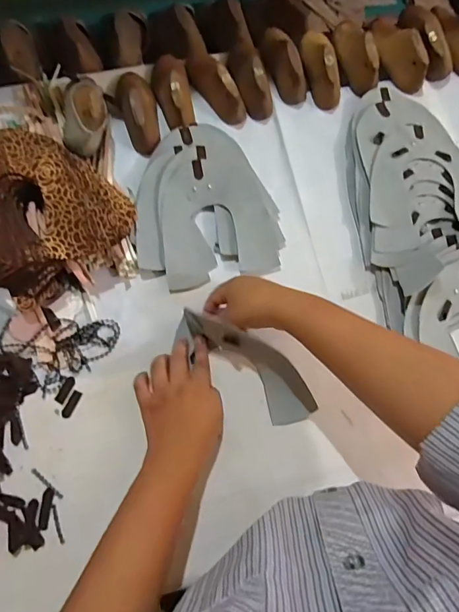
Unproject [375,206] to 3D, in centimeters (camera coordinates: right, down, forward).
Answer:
(18.6, -12.7, 53.8)

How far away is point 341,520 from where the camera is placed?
0.288 m

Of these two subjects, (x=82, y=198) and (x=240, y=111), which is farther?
(x=240, y=111)

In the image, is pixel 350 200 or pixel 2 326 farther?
pixel 350 200

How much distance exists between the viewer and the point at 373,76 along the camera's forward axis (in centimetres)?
59.9

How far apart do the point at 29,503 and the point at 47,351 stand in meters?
0.159

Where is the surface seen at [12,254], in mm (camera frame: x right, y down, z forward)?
(-230, -55, 450)

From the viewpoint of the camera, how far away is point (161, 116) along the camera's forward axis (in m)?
0.616

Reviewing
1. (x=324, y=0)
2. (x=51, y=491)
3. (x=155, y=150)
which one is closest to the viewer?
(x=51, y=491)

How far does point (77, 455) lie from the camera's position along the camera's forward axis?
0.451 m

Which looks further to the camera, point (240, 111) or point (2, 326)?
point (240, 111)

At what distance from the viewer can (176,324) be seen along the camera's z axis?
0.512 metres

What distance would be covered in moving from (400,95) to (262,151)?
0.734ft

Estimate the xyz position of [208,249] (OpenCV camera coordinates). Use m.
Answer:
(-0.026, -0.072, 0.539)

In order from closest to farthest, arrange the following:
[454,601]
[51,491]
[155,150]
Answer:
1. [454,601]
2. [51,491]
3. [155,150]

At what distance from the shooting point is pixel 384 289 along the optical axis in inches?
20.17

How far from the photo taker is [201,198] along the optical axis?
1.824 feet

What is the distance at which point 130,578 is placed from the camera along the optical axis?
0.307 meters

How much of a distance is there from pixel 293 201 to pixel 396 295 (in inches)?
7.11

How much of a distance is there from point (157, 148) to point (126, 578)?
1.614 ft

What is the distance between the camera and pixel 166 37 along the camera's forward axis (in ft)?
2.418

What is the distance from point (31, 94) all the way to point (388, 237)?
1.755ft

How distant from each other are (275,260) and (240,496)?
0.273 metres
